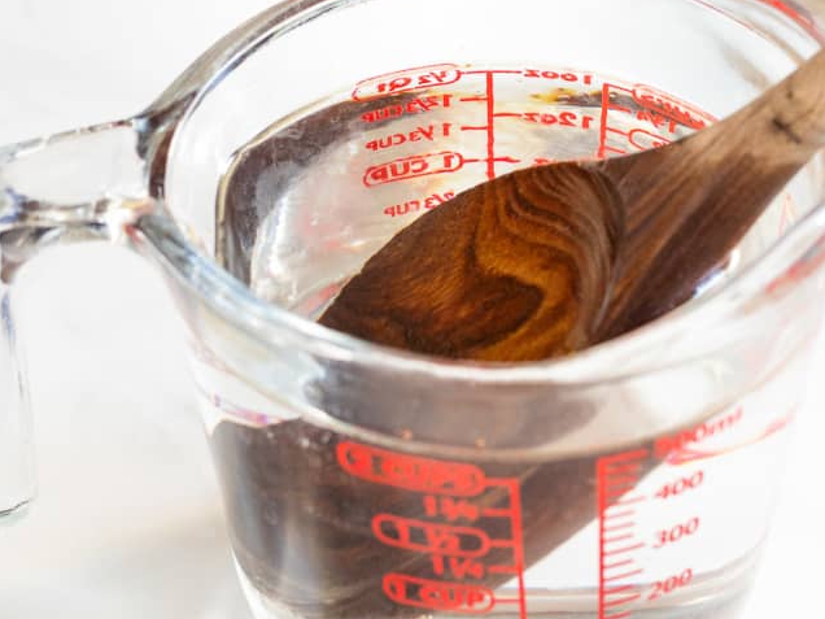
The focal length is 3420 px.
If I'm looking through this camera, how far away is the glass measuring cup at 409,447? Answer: 50.8cm
